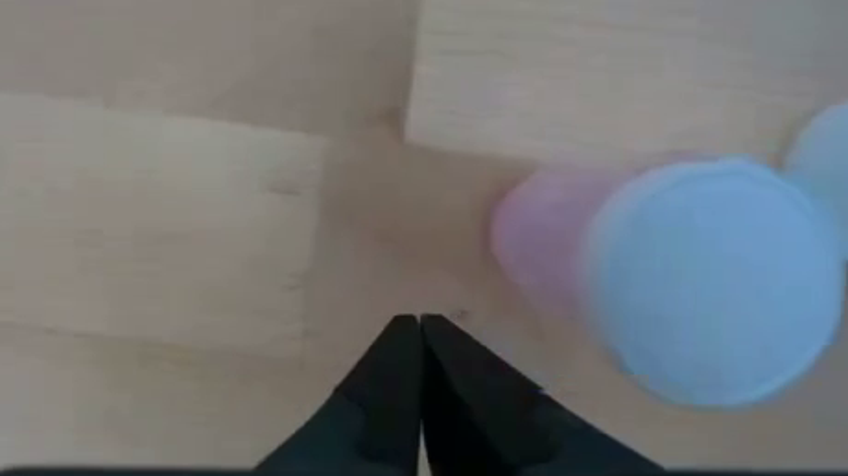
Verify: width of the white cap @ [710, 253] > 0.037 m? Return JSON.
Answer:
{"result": false}
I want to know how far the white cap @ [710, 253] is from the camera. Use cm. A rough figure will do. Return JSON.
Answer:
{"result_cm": 6}
